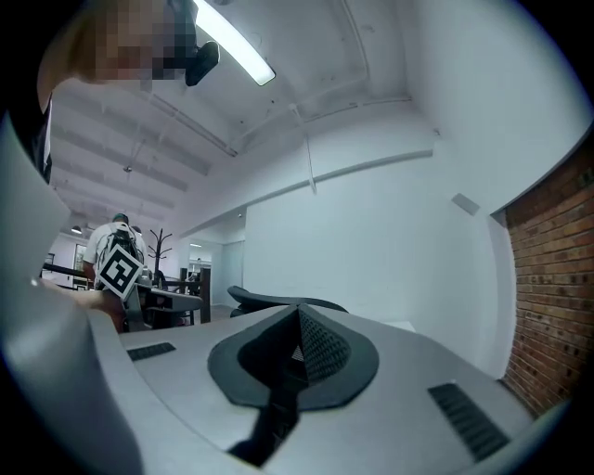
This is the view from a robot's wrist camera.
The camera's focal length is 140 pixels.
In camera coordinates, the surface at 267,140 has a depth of 6.6 ft.
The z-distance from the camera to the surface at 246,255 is 5.7 ft.
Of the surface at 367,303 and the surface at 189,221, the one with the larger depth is the surface at 189,221.
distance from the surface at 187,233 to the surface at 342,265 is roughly 12.4 ft
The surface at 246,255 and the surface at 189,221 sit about 7.9 ft from each other.
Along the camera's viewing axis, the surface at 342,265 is 3.8 ft out.
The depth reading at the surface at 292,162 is 5.3 ft.
